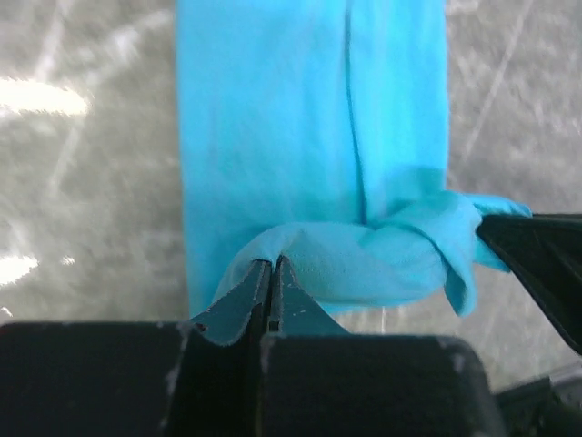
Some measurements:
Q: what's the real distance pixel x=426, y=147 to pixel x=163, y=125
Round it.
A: Roughly 18 centimeters
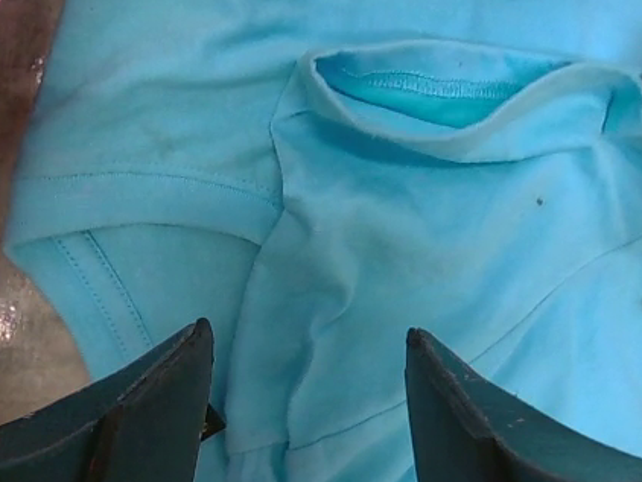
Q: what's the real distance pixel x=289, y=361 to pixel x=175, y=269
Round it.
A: Roughly 5 centimeters
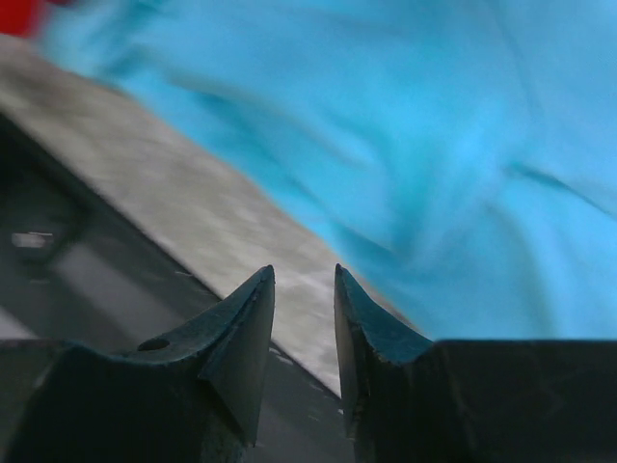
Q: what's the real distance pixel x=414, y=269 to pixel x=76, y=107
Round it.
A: Roughly 23 centimeters
